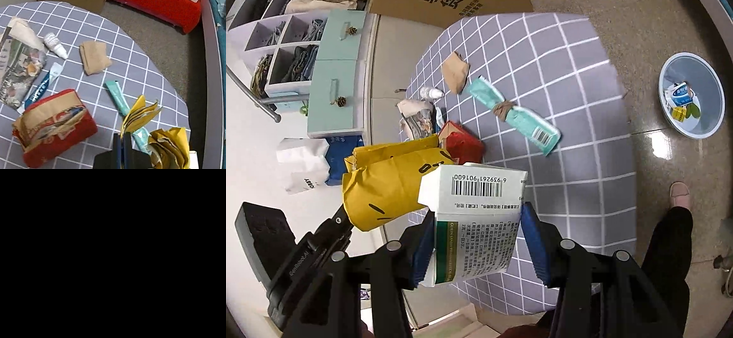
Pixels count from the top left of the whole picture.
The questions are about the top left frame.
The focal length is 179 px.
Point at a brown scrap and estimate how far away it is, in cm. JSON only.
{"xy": [94, 58], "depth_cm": 31.0}
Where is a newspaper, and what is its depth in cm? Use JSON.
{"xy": [11, 65], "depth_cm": 26.2}
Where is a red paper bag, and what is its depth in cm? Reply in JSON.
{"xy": [57, 129], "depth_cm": 22.1}
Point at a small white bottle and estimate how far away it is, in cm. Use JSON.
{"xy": [56, 45], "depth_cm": 29.6}
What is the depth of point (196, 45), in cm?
150.3
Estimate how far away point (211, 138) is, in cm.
80.2
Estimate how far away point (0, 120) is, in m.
0.240
